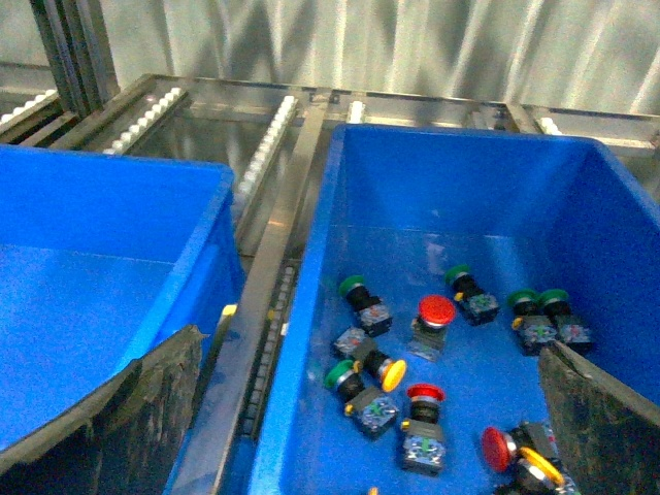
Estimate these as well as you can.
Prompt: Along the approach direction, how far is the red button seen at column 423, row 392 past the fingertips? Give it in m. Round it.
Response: About 0.20 m.

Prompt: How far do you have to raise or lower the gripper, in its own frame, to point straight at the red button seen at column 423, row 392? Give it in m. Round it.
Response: Down: 0.24 m.

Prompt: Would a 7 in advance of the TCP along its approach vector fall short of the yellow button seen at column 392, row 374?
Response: Yes.

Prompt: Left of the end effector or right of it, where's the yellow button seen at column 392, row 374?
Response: Right.

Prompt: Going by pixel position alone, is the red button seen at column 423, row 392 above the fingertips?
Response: No.

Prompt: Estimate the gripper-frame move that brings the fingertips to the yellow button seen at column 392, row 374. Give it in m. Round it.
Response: Right: 0.05 m, then down: 0.24 m, then forward: 0.21 m.

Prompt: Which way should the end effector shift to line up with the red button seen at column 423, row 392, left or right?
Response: Right.

